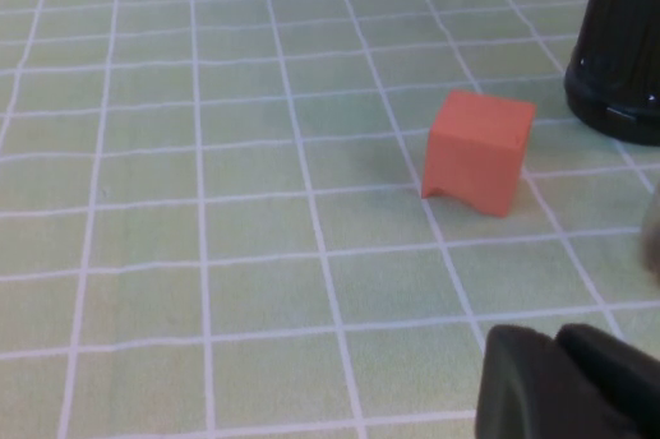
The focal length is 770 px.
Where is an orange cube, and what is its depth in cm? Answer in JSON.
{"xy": [478, 151], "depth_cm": 30.5}
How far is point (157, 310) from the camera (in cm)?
29.0
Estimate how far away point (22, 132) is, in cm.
38.2
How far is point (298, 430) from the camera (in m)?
0.249
